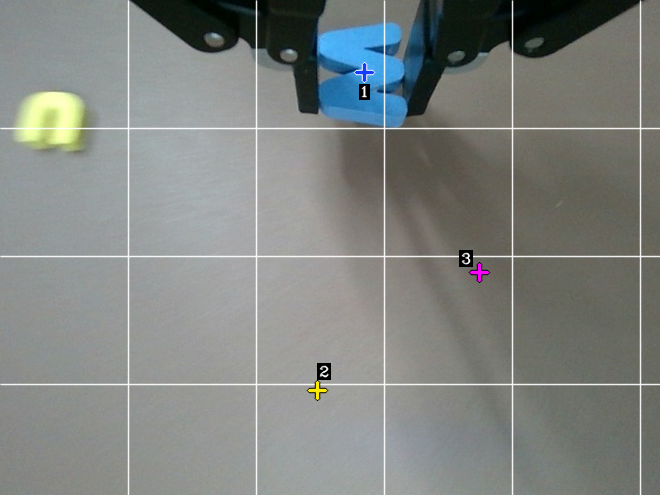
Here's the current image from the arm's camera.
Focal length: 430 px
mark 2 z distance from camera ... 0.165 m.
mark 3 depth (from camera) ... 0.168 m.
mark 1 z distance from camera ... 0.149 m.
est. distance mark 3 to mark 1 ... 0.087 m.
